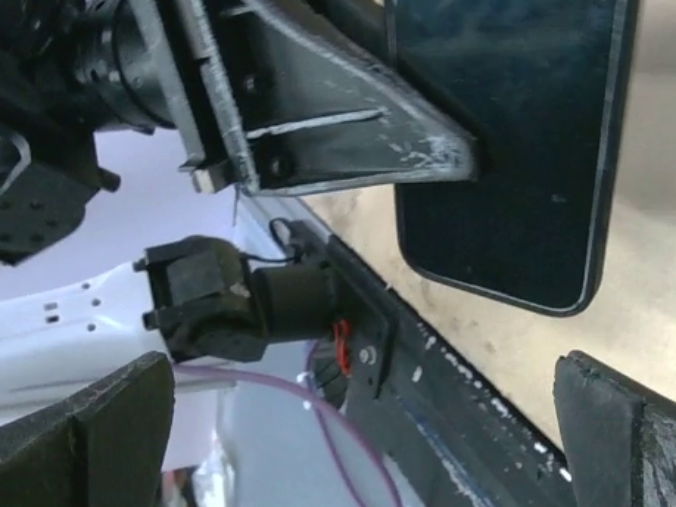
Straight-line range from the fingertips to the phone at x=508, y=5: 10.6 cm.
